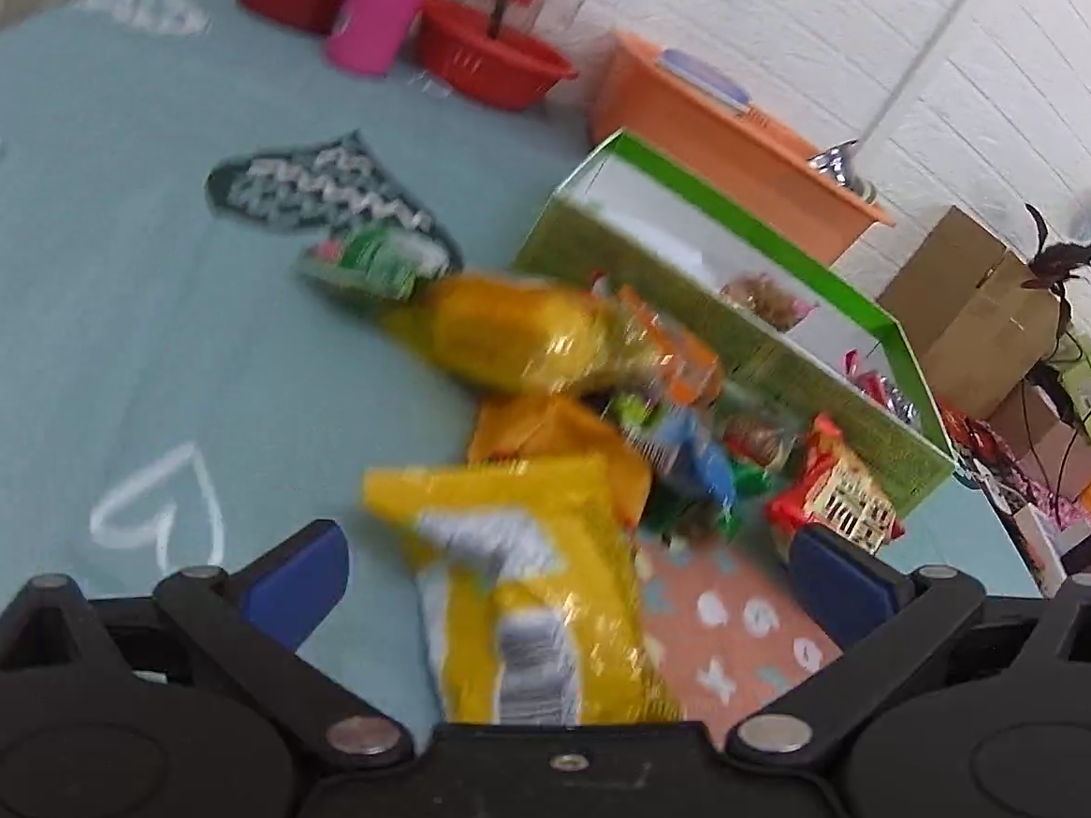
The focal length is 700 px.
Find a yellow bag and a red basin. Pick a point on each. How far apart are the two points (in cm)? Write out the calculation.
Yellow bag: pixel (534, 596), depth ~ 17.7 cm
Red basin: pixel (497, 53), depth ~ 56.7 cm
Gap in the image plane ~ 34.0 cm
Depth gap = 56.7 - 17.7 = 39.0 cm
Total distance = sqrt(gap in the image plane**2 + depth gap**2) = sqrt(34.0**2 + 39.0**2) = 51.7 cm
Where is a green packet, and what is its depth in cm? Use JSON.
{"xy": [366, 264], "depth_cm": 27.9}
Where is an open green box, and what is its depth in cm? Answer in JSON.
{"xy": [749, 339], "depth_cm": 34.2}
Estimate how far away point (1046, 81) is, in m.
0.80
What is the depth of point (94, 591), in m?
0.15
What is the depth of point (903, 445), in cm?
35.0
